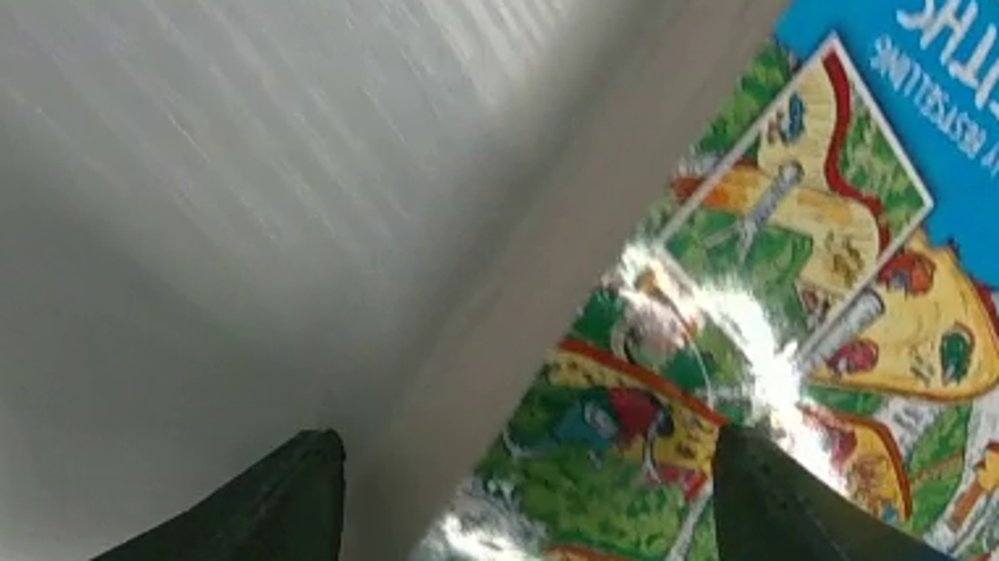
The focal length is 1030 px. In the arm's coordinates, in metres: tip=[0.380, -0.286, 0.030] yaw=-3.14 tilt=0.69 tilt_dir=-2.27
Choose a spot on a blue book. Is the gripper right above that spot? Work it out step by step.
Blue book: pixel (908, 255)
Spot straight below the gripper: (523, 455)
Offset right in the picture ≈ 0.062 m
Offset up in the picture ≈ 0.024 m
Picture right, in the arm's axes = (cos(yaw), sin(yaw)) = (cos(-3.14), sin(-3.14)) = (-1.000, -0.002)
Picture up, in the arm's axes = (-sin(yaw), cos(yaw)) = (0.002, -1.000)
Move = offset right · picture right + offset up · picture up = 0.062 · (-1.000, -0.002) + 0.024 · (0.002, -1.000) = (-0.062, -0.024) m
Target = tip + move = (0.380, -0.286) + (-0.062, -0.024) = (0.318, -0.310) m
Length of the move = √((-0.062)² + (-0.024)²) = 0.066 m
Lined up (within 0.02 m)? 0.066 ≥ 0.02, so no
